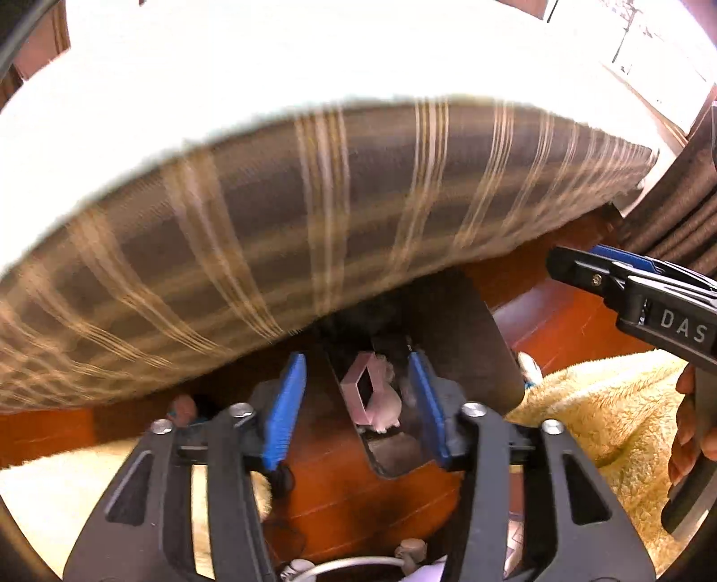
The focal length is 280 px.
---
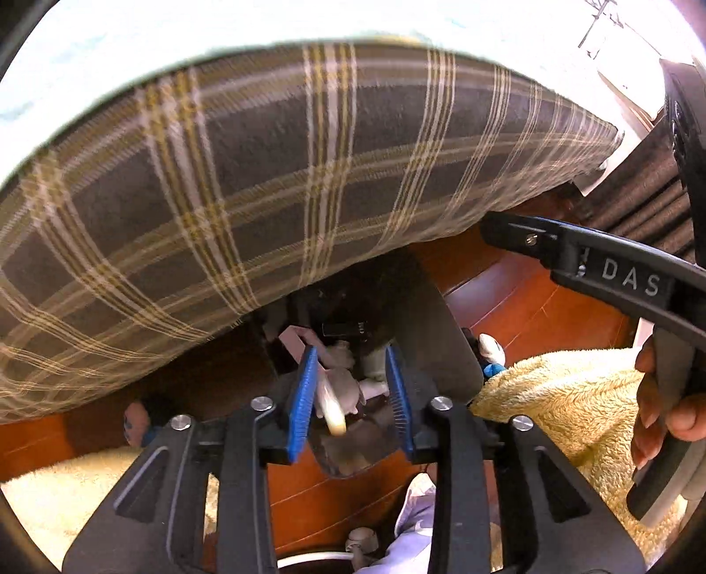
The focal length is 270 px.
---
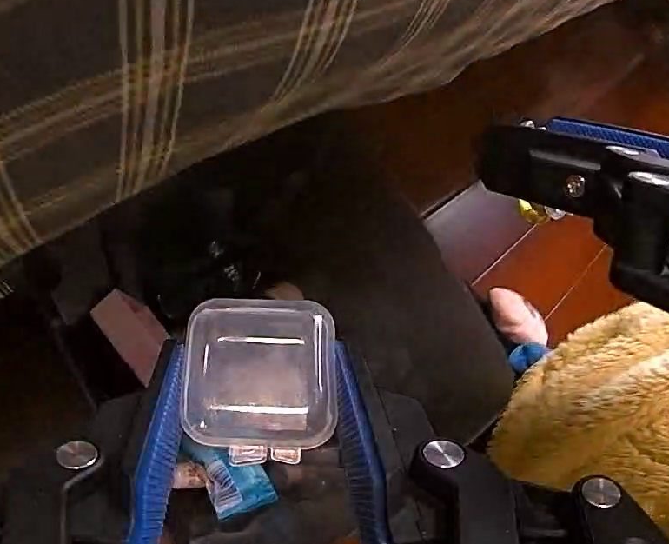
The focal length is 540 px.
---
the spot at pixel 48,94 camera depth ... 82 mm.
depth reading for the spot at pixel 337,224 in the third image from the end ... 98 mm.
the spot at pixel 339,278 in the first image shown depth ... 132 mm.
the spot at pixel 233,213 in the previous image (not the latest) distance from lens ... 71 mm.
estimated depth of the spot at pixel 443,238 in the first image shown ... 139 mm.
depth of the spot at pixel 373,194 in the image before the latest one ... 97 mm.
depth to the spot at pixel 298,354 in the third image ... 132 mm.
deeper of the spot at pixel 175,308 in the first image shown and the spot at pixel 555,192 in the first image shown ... The spot at pixel 555,192 in the first image shown.
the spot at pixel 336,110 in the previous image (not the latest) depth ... 61 mm.
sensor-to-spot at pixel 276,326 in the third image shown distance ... 135 mm.
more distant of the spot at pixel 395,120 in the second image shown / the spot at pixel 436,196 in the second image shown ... The spot at pixel 436,196 in the second image shown.
